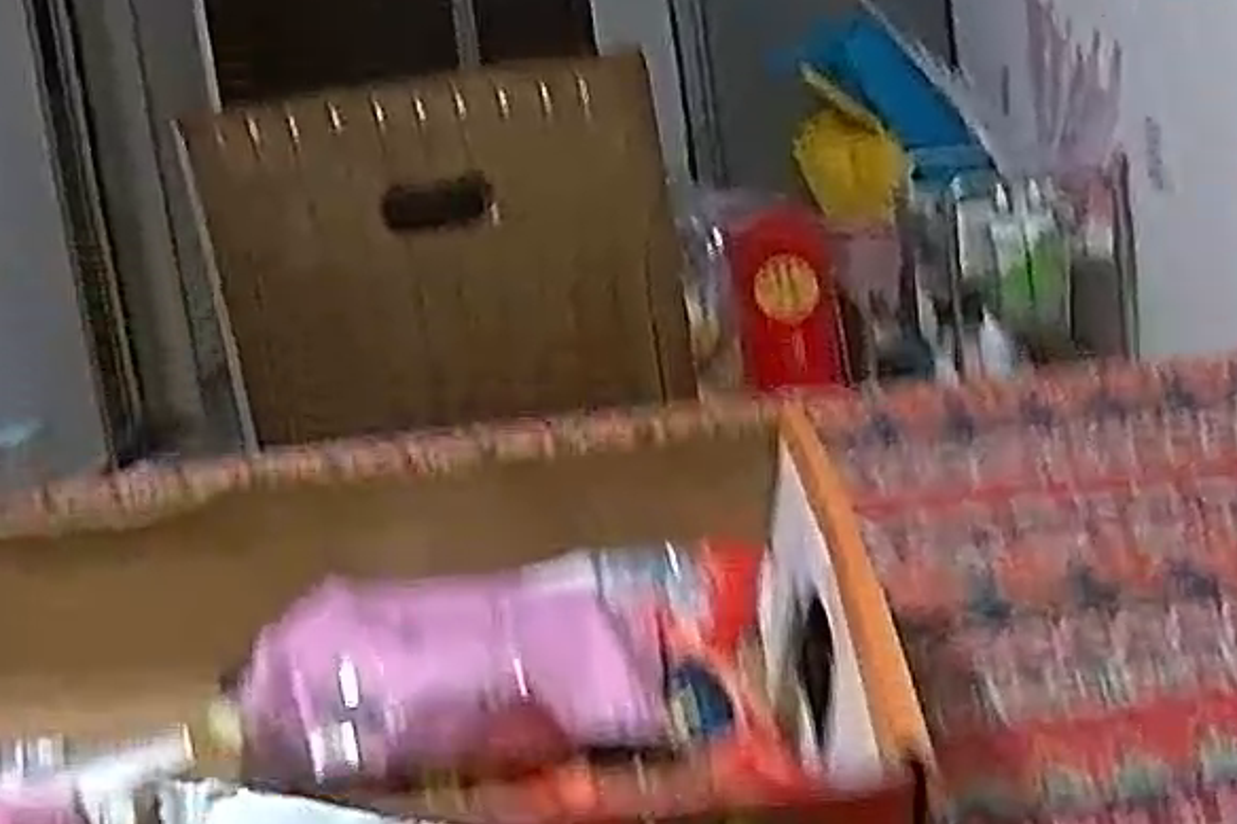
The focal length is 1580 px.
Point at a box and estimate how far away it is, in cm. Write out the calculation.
Position in the image: (445, 251)
Endpoints: (219, 282), (672, 223)
Size in the image = sqrt((672 - 219)**2 + (282 - 223)**2) = 457 px
Actual size ~ 36.6 cm
Depth = focal length * actual size / size in the image = 1580 * 36.6 / 457 = 126.5 cm
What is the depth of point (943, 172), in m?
2.435
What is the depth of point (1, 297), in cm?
313.4
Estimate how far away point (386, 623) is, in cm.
31.6
